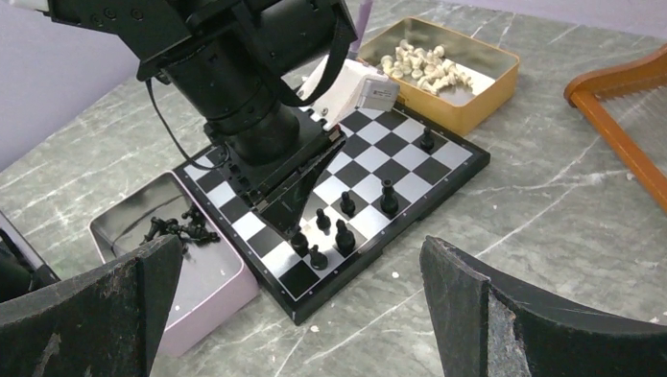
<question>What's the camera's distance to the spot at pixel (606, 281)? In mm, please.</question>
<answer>376 mm</answer>
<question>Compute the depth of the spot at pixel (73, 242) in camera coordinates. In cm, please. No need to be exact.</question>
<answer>52 cm</answer>
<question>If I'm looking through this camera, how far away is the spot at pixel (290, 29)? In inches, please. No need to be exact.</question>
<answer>10 in</answer>
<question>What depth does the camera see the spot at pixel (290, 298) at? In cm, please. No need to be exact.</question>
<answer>40 cm</answer>
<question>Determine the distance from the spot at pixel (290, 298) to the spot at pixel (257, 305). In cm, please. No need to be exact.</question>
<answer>4 cm</answer>
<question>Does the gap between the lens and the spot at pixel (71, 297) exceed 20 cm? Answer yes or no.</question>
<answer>no</answer>
